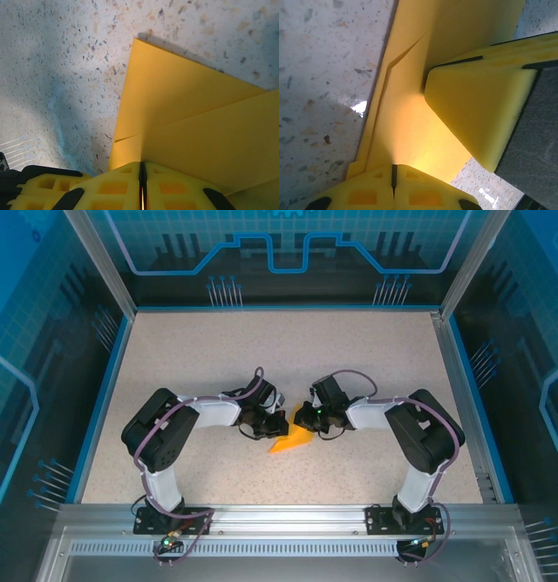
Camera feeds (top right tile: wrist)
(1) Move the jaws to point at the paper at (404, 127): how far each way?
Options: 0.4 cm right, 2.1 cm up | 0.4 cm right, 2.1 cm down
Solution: 0.4 cm right, 2.1 cm up
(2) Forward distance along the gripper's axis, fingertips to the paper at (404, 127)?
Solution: 0.8 cm.
